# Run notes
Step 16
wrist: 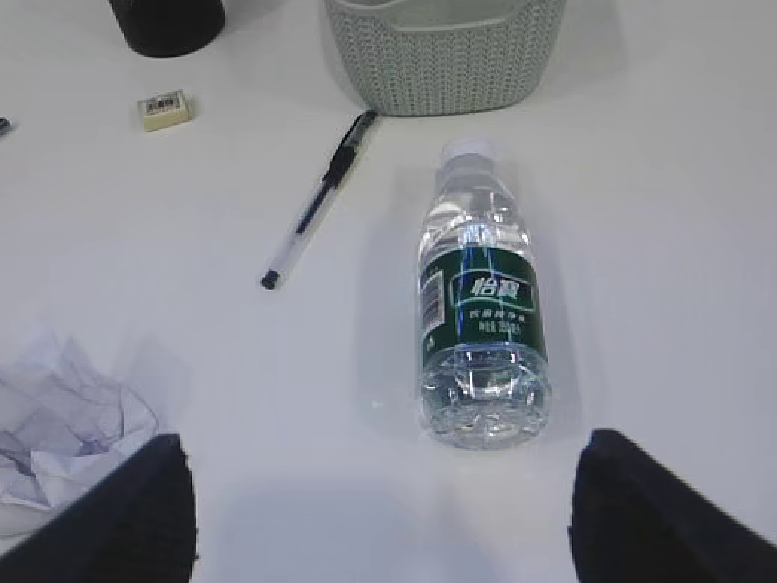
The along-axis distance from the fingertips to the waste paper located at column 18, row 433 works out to 17.7 cm.
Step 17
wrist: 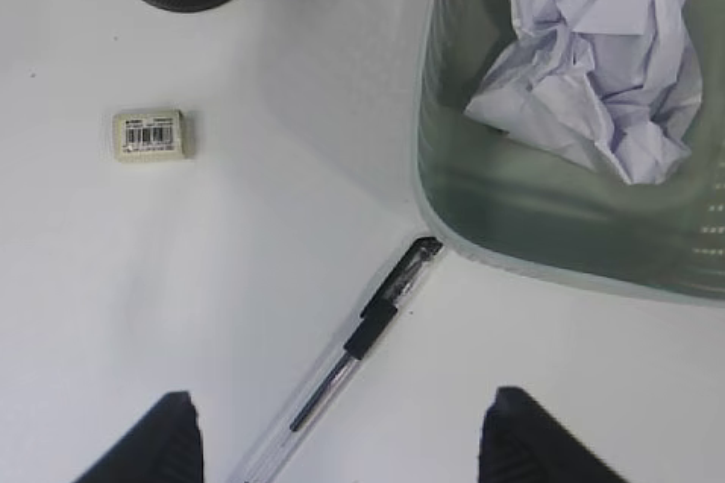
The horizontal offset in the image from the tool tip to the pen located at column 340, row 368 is 0.6 cm to the right.
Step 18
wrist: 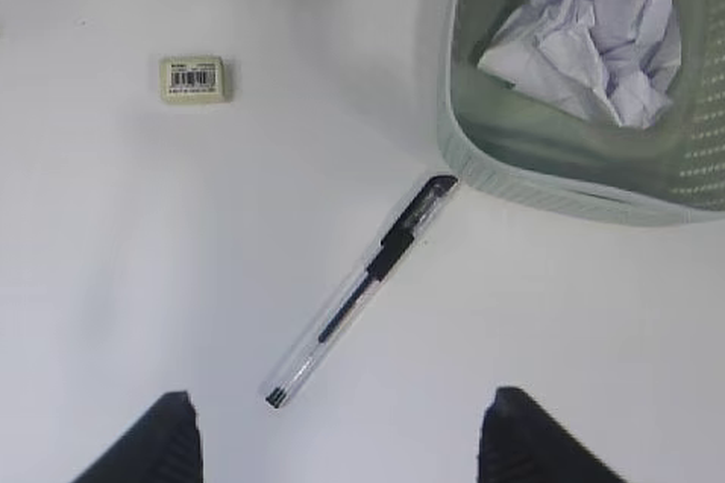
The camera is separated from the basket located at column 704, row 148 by 38.4 cm.
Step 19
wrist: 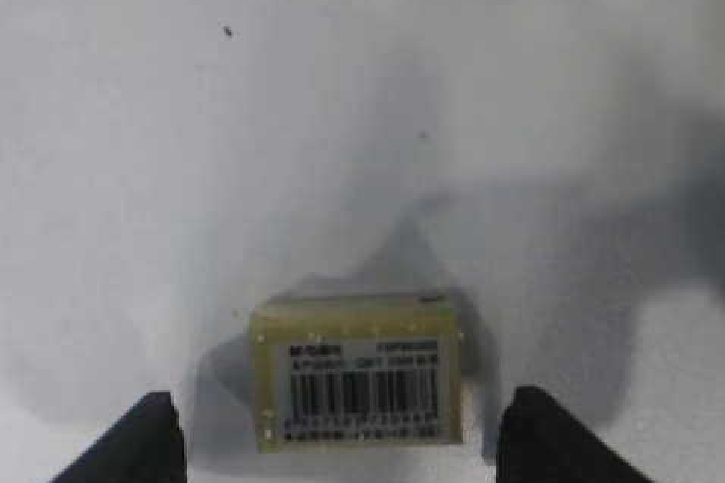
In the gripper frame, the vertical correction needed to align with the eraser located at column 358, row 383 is 1.0 cm up.
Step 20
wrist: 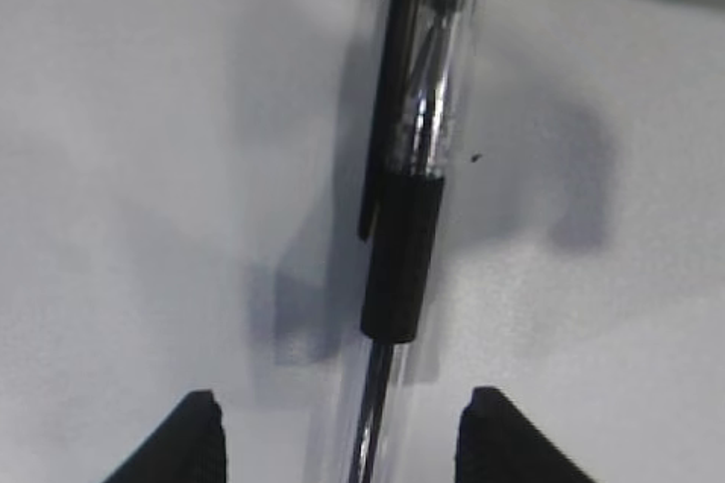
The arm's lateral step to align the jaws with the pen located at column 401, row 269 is 1.2 cm to the right.
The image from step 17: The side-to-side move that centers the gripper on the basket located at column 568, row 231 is 11.3 cm to the right.
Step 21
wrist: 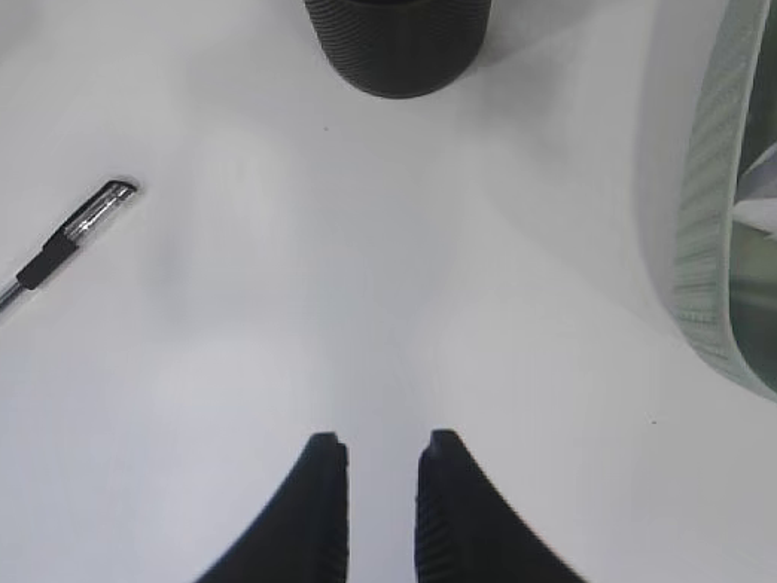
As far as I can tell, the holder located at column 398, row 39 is 26.6 cm from the camera.
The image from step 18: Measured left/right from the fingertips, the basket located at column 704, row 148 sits 19.4 cm to the right.
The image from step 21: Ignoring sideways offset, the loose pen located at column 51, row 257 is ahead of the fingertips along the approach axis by 22.3 cm.
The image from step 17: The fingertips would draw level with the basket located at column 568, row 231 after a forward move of 22.0 cm.
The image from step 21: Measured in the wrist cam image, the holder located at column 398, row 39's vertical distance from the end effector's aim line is 5.0 cm up.
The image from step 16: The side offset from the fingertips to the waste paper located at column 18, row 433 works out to 15.6 cm to the left.
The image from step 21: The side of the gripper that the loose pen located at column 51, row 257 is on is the left.
